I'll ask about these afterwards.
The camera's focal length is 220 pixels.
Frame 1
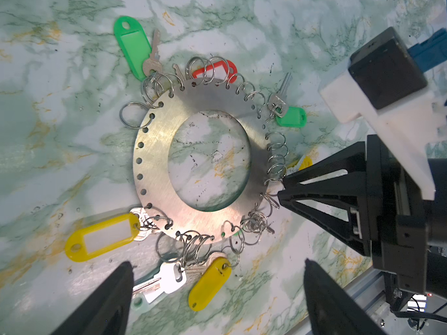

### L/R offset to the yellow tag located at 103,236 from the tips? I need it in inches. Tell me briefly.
Best guess: 3.2 inches left.

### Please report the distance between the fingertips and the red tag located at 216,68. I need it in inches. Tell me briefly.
Distance is 6.5 inches.

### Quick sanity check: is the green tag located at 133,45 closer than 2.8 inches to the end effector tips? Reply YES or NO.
NO

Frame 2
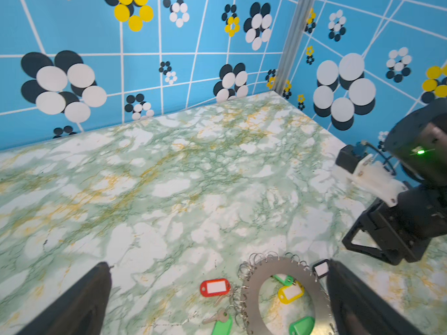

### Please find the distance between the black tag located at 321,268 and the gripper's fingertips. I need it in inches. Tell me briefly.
15.4 inches away.

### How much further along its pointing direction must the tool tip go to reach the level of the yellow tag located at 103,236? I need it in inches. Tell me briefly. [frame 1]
The yellow tag located at 103,236: 2.1 inches.

